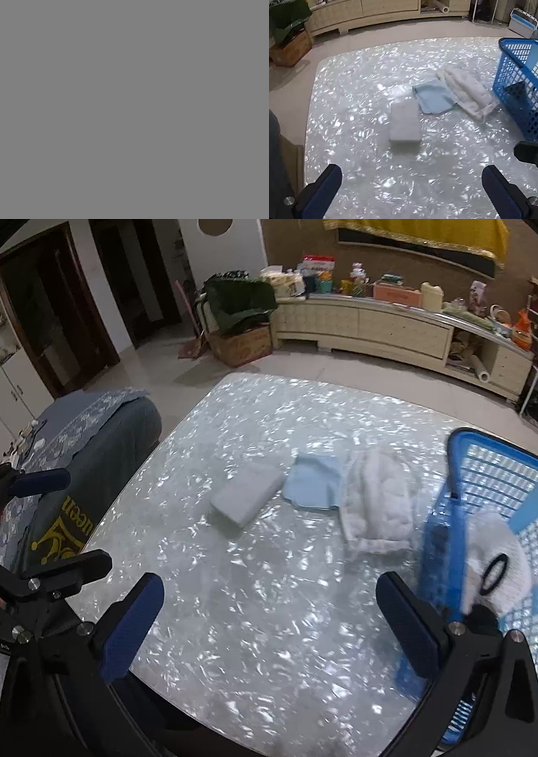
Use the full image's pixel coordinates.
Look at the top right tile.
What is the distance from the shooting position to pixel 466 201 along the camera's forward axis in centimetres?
23.2

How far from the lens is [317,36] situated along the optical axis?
1485 mm

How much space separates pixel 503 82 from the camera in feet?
1.056

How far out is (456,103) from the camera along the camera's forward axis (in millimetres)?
342

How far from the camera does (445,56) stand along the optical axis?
0.463 m

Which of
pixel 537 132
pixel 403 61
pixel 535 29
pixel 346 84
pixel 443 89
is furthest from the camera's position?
pixel 535 29

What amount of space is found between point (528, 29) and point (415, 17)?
53.20 inches

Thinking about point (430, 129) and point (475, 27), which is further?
point (475, 27)

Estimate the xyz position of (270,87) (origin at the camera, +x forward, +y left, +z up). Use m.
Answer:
(1.086, 1.146, 0.203)

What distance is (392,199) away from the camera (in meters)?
0.242

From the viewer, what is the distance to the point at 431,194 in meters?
0.246

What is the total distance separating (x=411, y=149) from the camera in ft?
0.971

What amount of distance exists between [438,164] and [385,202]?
11.3cm

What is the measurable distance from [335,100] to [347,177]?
189 mm

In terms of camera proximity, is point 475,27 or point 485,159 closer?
point 485,159

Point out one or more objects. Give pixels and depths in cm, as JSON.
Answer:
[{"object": "fluffy white towel", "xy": [468, 93], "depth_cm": 34.1}, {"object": "light blue cloth", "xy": [434, 100], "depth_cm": 35.3}, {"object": "blue basket", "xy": [535, 86], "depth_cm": 21.6}, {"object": "folded grey-white cloth", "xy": [405, 124], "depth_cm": 30.3}, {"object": "pearly table", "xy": [408, 179], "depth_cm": 26.3}, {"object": "long low cabinet", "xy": [389, 5], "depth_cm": 134.4}]

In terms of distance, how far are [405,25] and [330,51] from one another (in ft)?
2.457

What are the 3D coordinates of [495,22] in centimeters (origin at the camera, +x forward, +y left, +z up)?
(162.4, -111.4, 109.6)
